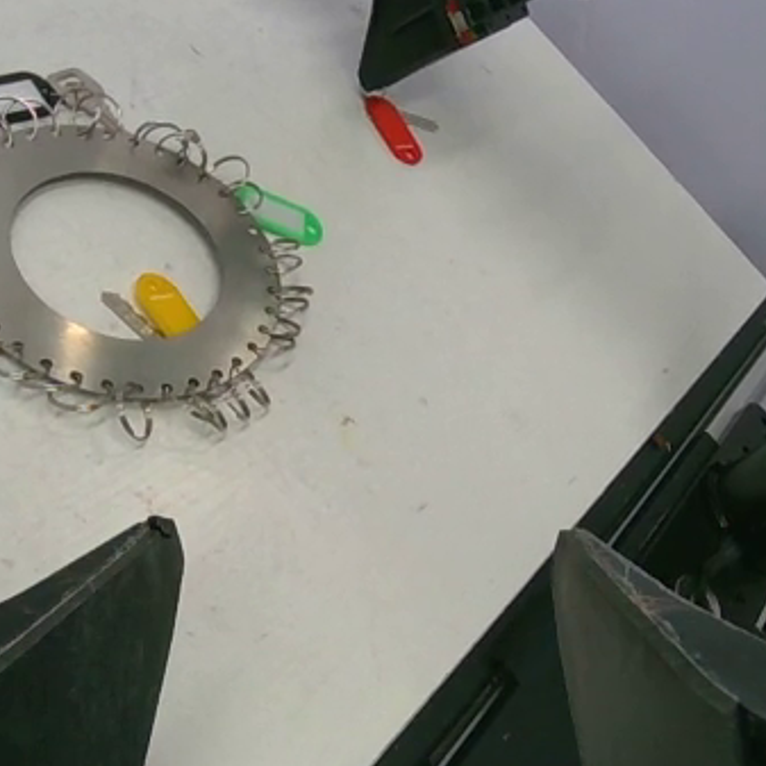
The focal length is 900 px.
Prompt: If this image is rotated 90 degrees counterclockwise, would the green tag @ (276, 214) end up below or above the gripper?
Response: Below.

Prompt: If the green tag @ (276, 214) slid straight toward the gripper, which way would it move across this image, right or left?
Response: Right.

